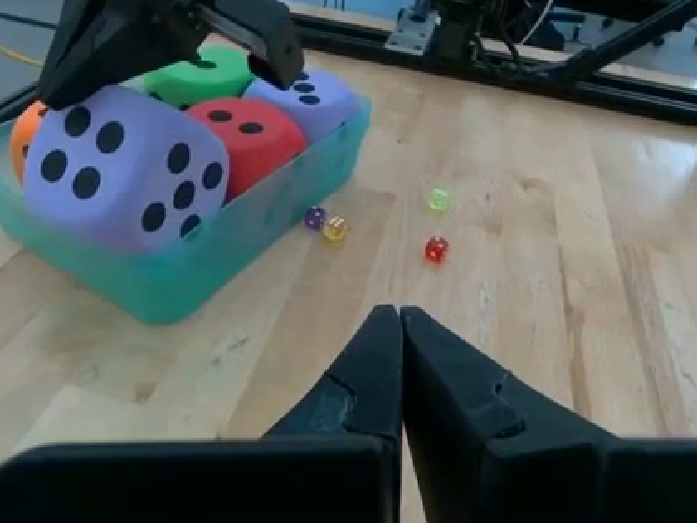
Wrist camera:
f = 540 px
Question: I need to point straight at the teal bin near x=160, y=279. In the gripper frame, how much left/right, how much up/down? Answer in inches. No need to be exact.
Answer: left: 5 inches, then down: 3 inches

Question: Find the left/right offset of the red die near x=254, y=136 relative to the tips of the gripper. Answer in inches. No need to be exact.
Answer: left: 3 inches

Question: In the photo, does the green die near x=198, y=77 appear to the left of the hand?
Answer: yes

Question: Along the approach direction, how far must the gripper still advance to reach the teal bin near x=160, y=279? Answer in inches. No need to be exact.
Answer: ~7 inches

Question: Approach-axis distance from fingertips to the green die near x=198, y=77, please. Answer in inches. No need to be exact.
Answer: ~13 inches

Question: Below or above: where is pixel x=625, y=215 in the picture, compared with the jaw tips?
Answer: above

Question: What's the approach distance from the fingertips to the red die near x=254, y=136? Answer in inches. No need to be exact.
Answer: ~10 inches

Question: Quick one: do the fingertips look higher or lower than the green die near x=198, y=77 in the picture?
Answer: lower

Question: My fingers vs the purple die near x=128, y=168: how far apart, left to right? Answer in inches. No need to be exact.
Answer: left: 5 inches

